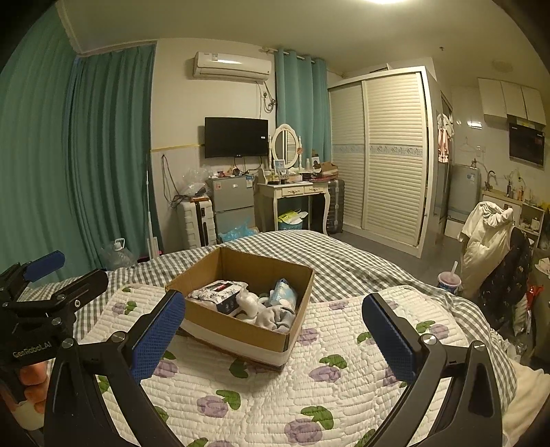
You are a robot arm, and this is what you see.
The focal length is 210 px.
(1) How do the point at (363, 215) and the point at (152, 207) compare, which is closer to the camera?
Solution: The point at (152, 207) is closer to the camera.
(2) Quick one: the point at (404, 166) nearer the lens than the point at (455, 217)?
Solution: Yes
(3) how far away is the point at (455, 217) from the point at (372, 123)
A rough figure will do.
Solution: I'd say 1.8 meters.
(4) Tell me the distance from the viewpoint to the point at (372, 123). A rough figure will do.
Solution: It's roughly 2.0 meters from the lens.
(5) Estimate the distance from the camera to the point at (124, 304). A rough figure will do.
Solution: The camera is 0.4 meters from the point at (124, 304).
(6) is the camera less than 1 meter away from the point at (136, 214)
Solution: No
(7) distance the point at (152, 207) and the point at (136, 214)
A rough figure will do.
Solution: Approximately 0.2 meters.
